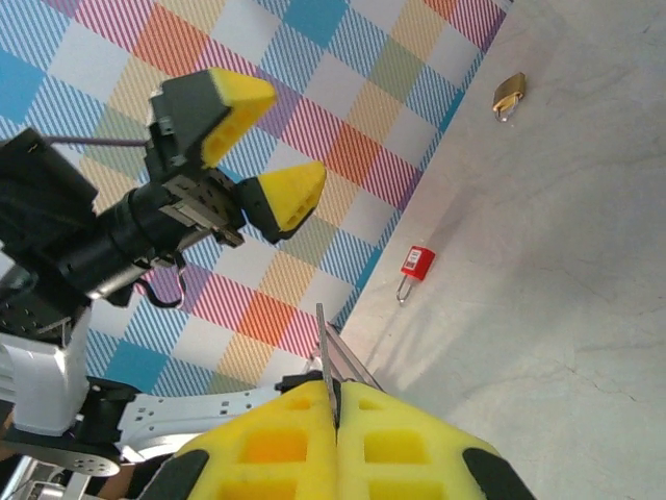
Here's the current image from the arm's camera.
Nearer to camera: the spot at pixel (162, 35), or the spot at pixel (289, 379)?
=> The spot at pixel (289, 379).
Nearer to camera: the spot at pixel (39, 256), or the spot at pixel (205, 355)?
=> The spot at pixel (39, 256).
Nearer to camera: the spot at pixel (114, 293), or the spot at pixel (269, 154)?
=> The spot at pixel (114, 293).
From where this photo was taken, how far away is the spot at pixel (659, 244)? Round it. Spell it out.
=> Thirty-three centimetres.
